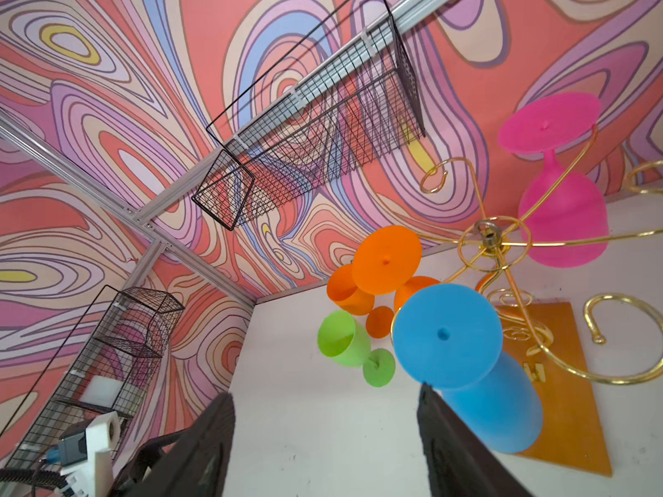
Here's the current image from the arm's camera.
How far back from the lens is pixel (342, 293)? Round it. Approximately 59 cm.
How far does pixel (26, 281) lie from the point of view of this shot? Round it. Approximately 58 cm.
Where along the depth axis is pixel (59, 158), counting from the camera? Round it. Approximately 67 cm.
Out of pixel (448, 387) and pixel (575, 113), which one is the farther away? Pixel (575, 113).
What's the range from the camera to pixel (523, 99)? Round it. Approximately 47 cm.
